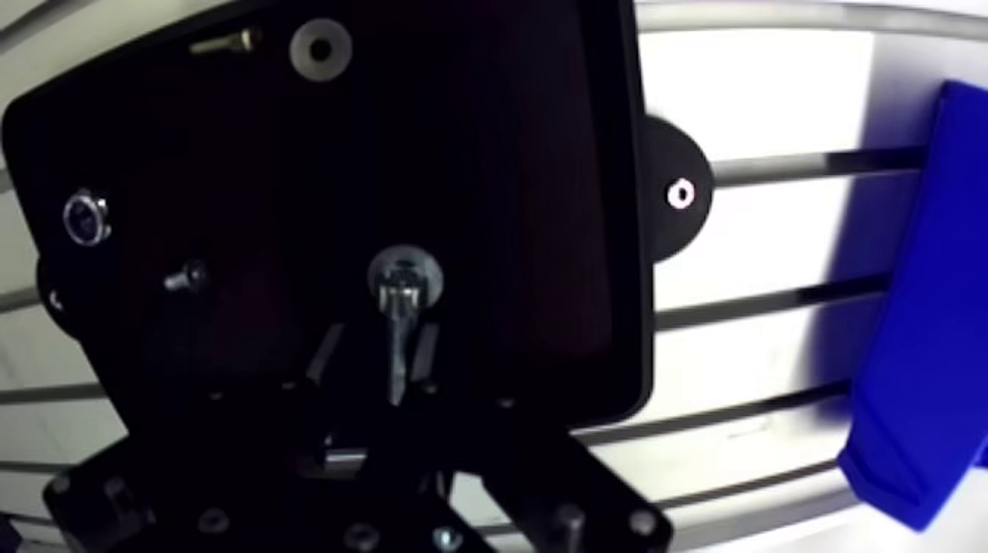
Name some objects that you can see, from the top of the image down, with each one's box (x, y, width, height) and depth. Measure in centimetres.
- metal washer: [290, 18, 63, 64], 13.6 cm
- metal bolt: [188, 28, 72, 26], 13.3 cm
- blue plastic bin: [838, 82, 150, 447], 15.6 cm
- metal bolt: [666, 178, 29, 32], 15.5 cm
- metal bolt: [163, 260, 46, 33], 16.7 cm
- metal bolt: [198, 507, 31, 28], 8.0 cm
- metal bolt: [629, 509, 28, 28], 9.0 cm

